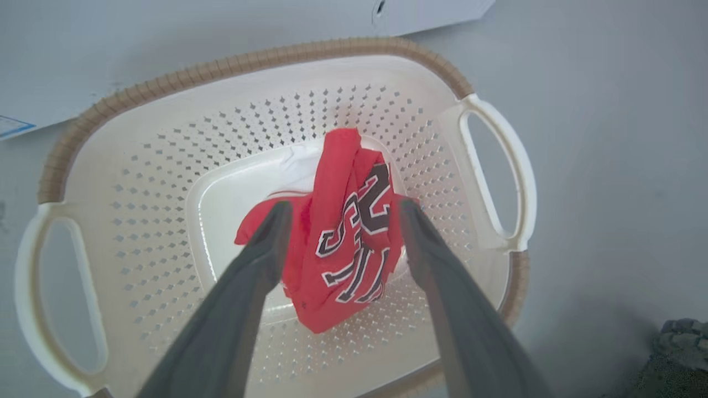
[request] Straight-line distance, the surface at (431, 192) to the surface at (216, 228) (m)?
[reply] 0.244m
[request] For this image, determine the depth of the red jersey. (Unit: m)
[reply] 0.239m
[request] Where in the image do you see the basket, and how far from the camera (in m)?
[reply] (166, 166), 0.254m
